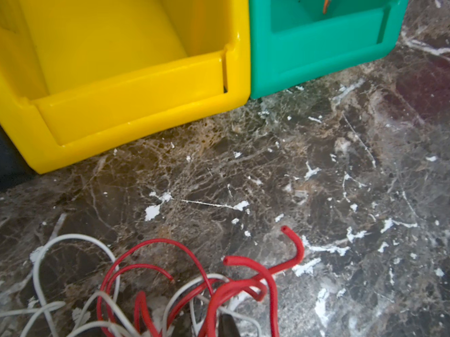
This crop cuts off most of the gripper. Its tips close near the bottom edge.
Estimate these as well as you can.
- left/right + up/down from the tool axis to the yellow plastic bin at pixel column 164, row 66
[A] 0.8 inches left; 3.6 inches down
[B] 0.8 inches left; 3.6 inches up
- B
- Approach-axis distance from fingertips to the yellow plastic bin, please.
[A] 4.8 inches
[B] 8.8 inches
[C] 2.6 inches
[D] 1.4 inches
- C
